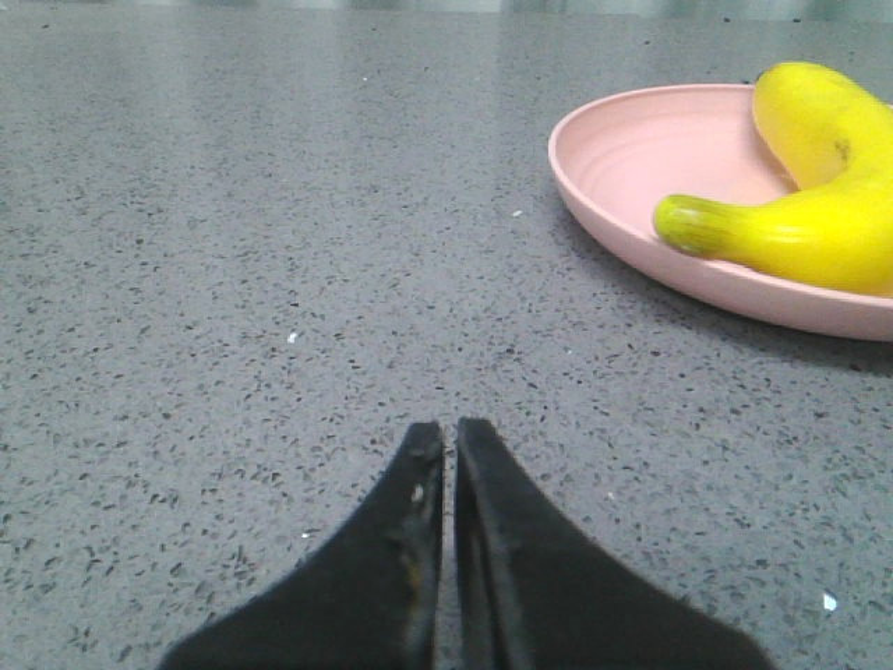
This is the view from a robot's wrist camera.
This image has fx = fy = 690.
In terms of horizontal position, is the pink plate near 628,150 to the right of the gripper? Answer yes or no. yes
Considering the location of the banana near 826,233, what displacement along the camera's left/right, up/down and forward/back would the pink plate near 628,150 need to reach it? right by 24 mm, down by 52 mm, back by 123 mm
